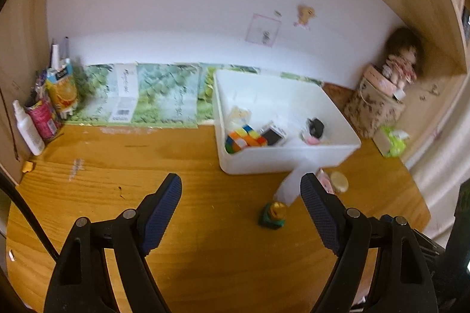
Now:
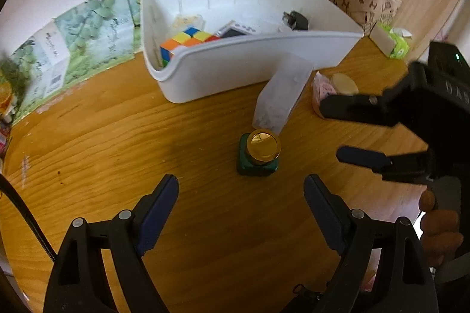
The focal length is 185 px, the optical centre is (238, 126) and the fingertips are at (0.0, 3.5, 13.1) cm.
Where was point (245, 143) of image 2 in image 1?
[269, 207]
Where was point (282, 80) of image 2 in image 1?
[296, 175]
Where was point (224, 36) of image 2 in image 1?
[266, 136]
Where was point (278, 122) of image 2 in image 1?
[289, 200]
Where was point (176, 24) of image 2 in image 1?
[234, 114]
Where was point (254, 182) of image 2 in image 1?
[266, 232]
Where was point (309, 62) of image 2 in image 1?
[316, 166]
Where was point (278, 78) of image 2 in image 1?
[295, 174]
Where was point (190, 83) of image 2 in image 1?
[241, 165]
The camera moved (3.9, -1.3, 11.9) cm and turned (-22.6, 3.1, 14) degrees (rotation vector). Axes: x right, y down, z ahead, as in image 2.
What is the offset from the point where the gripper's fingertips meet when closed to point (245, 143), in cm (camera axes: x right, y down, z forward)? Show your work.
Same point in image 1: (269, 207)
Lens distortion: too large to triangulate
Depth by eye ≈ 16.7 cm
Right of the camera = (x - centre x) · depth / focal length = (245 - 238) · 16.7 / 185 = 0.6 cm
Down from the camera = (y - centre y) · depth / focal length = (143 - 126) · 16.7 / 185 = 1.5 cm
From the fingertips = (right, down, depth) - fingertips = (0.6, 1.5, 16.7) - (0.0, 3.5, 13.1) = (0.6, -2.0, 3.6) cm
Would the fingertips close on that exact spot? no
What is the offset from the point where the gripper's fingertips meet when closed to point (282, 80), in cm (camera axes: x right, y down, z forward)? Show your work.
Same point in image 1: (296, 175)
Lens distortion: small
Corrected for the turn = (296, 175) rotated by (22.6, -3.1, -14) degrees = (286, 87)
Shift in y = 87 - 80 = 7 px, too small to triangulate
Depth by eye ≈ 17.0 cm
Right of the camera ≈ 4.1 cm
Down from the camera ≈ -4.5 cm
From the fingertips = (right, down, depth) - fingertips = (4.1, -4.5, 17.0) - (0.0, 3.5, 13.1) = (4.1, -8.0, 3.9) cm
Would the fingertips close on that exact spot? no
